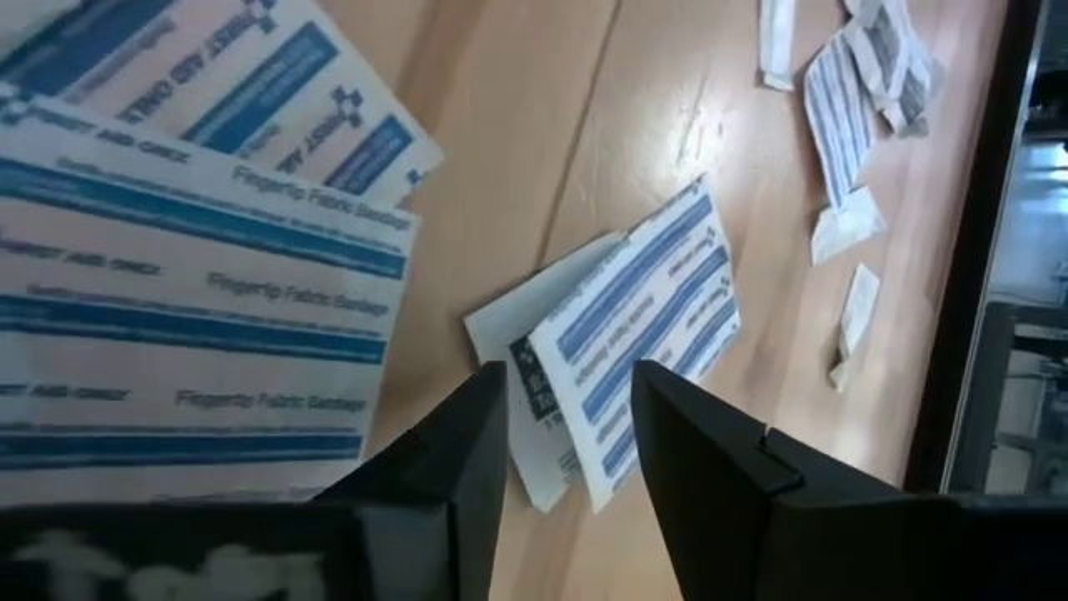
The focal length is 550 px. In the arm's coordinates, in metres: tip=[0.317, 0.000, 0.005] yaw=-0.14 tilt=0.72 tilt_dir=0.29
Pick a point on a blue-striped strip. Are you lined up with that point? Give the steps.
Blue-striped strip: pixel (594, 318)
Where the gripper would land if it went straight down: (536, 377)
Gap right in the picture: about 0.020 m
Gap up in the picture: about 0.012 m
Picture right, in the arm's axes = (cos(yaw), sin(yaw)) = (cos(-0.14), sin(-0.14)) = (0.990, -0.140)
Picture up, in the arm's axes = (-sin(yaw), cos(yaw)) = (0.140, 0.990)
Move = gap right * picture right + gap up * picture up = 0.020 * (0.990, -0.140) + 0.012 * (0.140, 0.990) = (0.021, 0.009) m
New position = tip + move = (0.317, 0.000) + (0.021, 0.009) = (0.338, 0.009) m
Length of the move = sqrt(0.021^2 + 0.009^2) = 0.023 m
Lined up (within 0.02 m)? 0.023 >= 0.02, so no
